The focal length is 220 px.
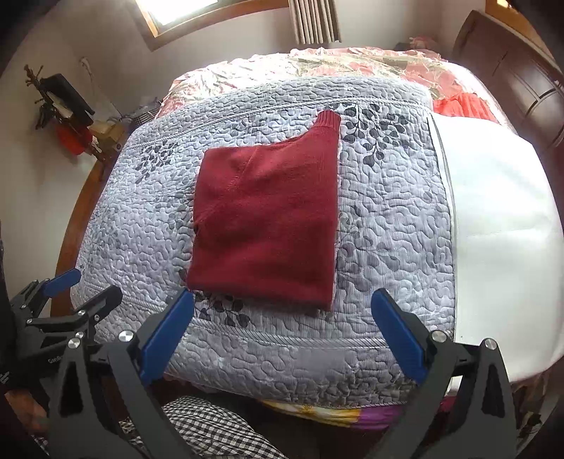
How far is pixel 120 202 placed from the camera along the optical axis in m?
0.506

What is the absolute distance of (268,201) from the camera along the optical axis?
34.5 cm

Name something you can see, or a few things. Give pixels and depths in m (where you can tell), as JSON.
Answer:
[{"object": "grey quilted bedspread", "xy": [387, 230], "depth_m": 0.352}, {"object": "dark red sweater", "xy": [267, 219], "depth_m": 0.337}, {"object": "white sheet", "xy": [500, 226]}, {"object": "cluttered stand", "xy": [67, 105]}]

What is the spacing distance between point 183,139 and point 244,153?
0.967 feet

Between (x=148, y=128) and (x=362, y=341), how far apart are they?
0.903 metres

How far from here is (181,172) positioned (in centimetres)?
50.5

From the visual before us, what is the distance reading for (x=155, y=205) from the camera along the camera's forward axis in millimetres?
478

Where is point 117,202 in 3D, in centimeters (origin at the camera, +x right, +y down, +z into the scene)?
(-50.5, -9.1, 51.1)

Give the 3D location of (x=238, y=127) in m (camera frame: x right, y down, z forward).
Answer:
(-0.114, -0.264, 0.497)

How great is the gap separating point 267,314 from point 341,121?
1.345 ft

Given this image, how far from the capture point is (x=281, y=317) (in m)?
0.336

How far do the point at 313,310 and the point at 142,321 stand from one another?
0.370 m

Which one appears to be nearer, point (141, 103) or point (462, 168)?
point (462, 168)

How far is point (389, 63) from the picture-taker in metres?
0.823

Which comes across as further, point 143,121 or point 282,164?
point 143,121

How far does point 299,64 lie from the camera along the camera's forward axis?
961 millimetres

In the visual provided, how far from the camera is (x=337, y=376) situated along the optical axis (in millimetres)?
289
